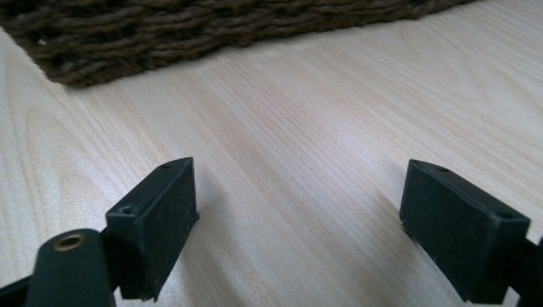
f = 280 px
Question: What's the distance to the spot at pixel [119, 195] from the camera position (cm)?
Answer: It's 10.6 centimetres away.

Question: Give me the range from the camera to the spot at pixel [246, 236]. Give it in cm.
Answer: Around 9.9 centimetres.

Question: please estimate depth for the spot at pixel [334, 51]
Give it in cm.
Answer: Somewhere near 14.7 centimetres.

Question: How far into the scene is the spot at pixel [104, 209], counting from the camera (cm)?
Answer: 10.4 centimetres from the camera.

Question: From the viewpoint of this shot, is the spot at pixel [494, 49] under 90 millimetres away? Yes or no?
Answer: No

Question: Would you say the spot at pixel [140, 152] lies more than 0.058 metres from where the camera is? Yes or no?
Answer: Yes

